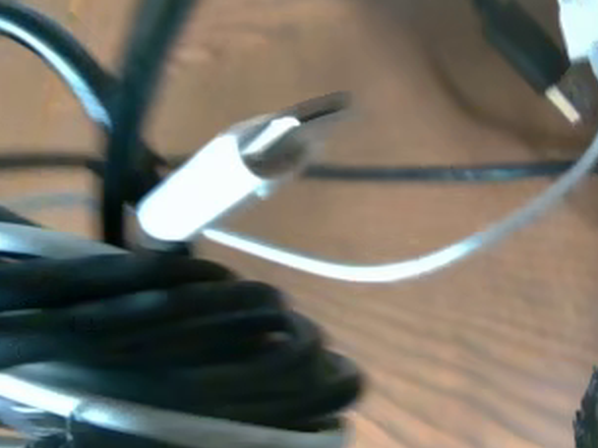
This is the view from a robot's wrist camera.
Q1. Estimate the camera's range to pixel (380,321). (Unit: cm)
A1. 23.4

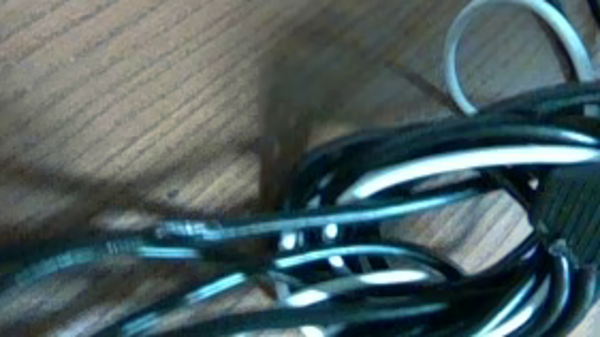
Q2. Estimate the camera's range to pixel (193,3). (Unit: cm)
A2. 16.0

